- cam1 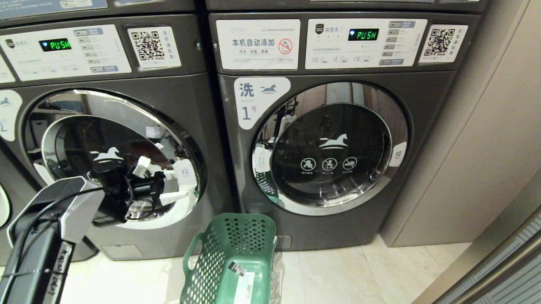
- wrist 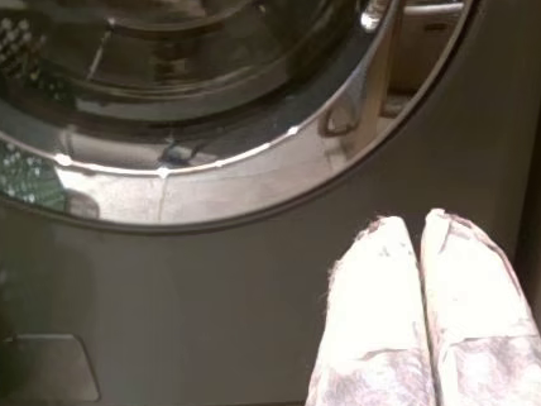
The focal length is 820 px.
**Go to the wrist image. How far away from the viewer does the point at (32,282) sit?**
The range from the camera to the point at (32,282) is 827 mm.

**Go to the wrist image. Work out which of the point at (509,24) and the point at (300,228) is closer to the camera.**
When the point at (509,24) and the point at (300,228) are compared by distance to the camera, the closer is the point at (509,24).

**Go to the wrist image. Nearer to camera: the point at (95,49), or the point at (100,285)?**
Of the point at (95,49) and the point at (100,285), the lower depth value goes to the point at (95,49).

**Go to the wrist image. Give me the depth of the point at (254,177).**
The distance from the camera to the point at (254,177) comes out to 720 mm.

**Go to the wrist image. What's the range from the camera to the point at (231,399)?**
The point at (231,399) lies at roughly 924 mm from the camera.

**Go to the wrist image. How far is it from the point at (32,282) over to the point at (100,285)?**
The direct distance between the point at (32,282) and the point at (100,285) works out to 66 mm.

